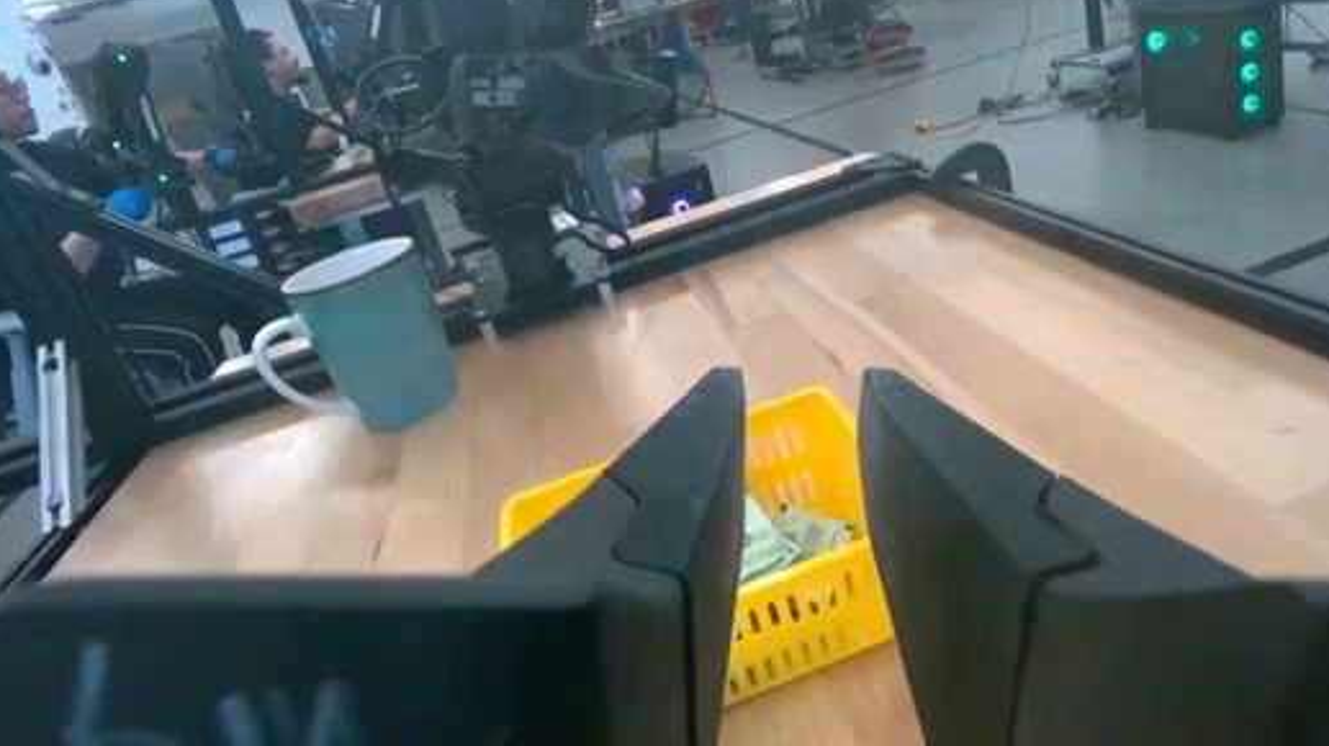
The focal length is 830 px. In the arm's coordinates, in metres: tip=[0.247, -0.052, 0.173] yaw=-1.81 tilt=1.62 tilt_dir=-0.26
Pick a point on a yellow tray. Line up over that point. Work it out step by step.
Yellow tray: at (813, 613)
Where the gripper would land: below the picture
Gap right in the picture: about -0.019 m
Gap up in the picture: about 0.140 m
Picture right, in the arm's axes = (cos(yaw), sin(yaw)) = (cos(-1.81), sin(-1.81)) = (-0.237, -0.972)
Picture up, in the arm's axes = (-sin(yaw), cos(yaw)) = (0.972, -0.237)
Move = gap right * picture right + gap up * picture up = -0.019 * (-0.237, -0.972) + 0.140 * (0.972, -0.237) = (0.141, -0.015) m
Goal = tip + move = (0.247, -0.052) + (0.141, -0.015) = (0.388, -0.067) m
Length of the move = sqrt(0.141^2 + (-0.015)^2) = 0.142 m
Lined up already (within 0.02 m)? 0.142 >= 0.02, so no
